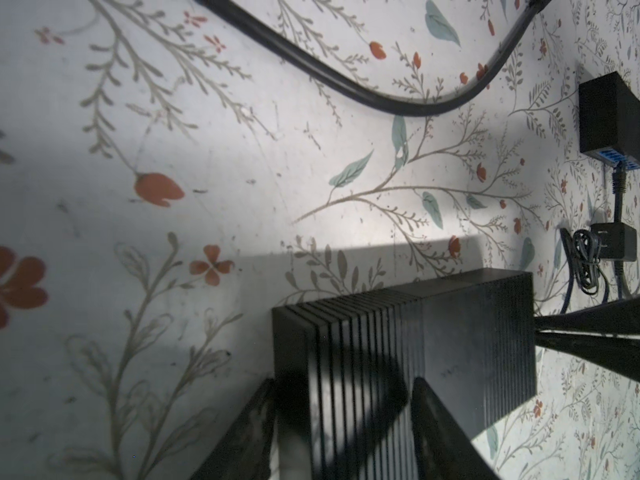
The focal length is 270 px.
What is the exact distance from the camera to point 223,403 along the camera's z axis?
0.093 metres

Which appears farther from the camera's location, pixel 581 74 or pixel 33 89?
pixel 581 74

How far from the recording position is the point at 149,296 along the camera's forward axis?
0.084 metres

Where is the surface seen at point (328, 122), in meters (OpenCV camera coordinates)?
(0.004, -0.046, 0.114)

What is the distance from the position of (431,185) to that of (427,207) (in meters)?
0.012

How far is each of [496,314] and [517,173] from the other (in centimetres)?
12.2

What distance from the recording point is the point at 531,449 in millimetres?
192

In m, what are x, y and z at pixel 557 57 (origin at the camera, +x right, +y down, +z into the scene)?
(0.217, -0.156, 0.227)

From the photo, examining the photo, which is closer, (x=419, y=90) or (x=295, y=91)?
(x=295, y=91)

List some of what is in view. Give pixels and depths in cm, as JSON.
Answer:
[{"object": "switch", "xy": [475, 332], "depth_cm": 11.5}]

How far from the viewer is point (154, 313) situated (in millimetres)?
84

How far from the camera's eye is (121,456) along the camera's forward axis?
80mm

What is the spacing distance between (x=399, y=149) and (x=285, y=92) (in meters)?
0.061

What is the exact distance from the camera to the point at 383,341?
0.301ft

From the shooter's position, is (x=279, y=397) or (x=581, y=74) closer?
(x=279, y=397)

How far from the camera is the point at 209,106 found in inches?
3.63

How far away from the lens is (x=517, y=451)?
0.601 ft

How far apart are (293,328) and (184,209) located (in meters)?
0.049
